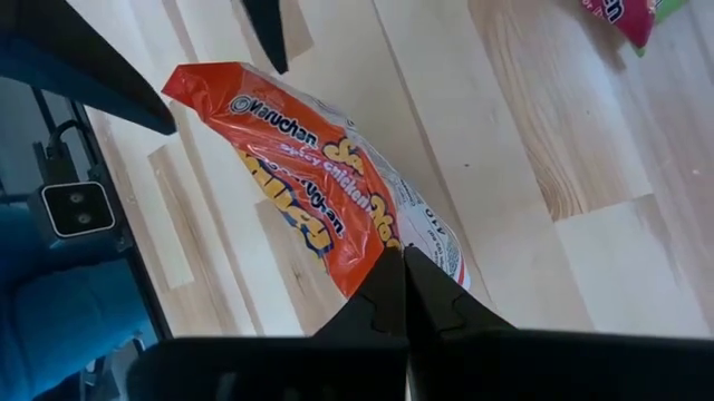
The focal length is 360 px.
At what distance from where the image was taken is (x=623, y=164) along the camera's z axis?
0.548 feet

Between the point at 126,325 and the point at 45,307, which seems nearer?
the point at 45,307

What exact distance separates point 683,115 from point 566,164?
1.91 inches

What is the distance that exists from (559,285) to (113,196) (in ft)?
1.153

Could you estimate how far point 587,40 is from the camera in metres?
0.165

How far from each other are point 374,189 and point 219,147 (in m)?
0.187

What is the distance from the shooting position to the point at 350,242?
125mm

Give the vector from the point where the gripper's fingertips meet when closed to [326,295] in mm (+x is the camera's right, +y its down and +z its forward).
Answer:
(-35, 46, 139)

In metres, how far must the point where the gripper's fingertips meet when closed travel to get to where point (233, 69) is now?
0.090

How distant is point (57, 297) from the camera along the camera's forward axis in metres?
0.601

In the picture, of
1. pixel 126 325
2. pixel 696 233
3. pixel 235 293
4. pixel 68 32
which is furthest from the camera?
pixel 126 325

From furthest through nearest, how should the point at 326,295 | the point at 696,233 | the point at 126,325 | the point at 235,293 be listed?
the point at 126,325 → the point at 235,293 → the point at 326,295 → the point at 696,233

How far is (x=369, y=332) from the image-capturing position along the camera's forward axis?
5.9 centimetres

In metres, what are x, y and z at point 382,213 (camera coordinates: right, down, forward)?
(0.007, 0.004, 0.118)

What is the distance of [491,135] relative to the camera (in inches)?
7.44

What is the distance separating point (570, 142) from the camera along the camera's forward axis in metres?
0.174

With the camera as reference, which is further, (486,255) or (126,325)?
(126,325)

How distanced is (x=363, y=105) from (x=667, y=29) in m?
0.145

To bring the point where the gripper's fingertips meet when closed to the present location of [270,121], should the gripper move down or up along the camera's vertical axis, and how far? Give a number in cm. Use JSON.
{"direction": "up", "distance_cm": 4.7}

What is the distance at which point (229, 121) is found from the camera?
0.416ft

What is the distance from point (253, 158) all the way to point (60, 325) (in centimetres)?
68.1

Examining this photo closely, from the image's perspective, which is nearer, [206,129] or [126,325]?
[206,129]

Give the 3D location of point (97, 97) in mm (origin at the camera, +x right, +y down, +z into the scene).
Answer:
(-78, -31, 106)

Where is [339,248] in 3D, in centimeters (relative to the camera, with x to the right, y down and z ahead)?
(-0.8, 1.7, 12.9)

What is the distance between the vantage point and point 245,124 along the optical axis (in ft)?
0.414

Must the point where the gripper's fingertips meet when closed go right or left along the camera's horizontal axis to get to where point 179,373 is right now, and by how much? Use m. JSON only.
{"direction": "left", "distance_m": 0.029}

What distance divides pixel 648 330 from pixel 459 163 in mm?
122
